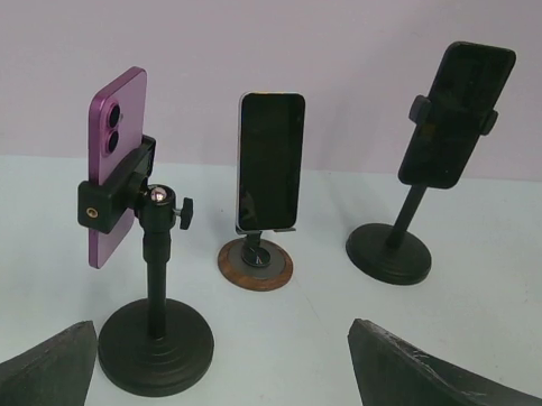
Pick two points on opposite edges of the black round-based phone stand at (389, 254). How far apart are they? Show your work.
Physical size ≈ 10.9 cm
Opposite edges: (347, 239), (429, 269)
Size in the image = √((429 − 347)² + (269 − 239)²) = 87 px
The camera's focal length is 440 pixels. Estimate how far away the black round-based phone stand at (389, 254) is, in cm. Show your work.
Depth = focal length × physical size ÷ size in the image = 440 × 10.9 ÷ 87 = 55.1 cm
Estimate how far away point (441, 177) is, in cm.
48.5
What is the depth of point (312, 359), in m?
0.446
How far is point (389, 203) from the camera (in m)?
0.687
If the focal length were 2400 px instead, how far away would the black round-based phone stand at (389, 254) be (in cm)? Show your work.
Depth = focal length × physical size ÷ size in the image = 2400 × 10.9 ÷ 87 = 300.7 cm
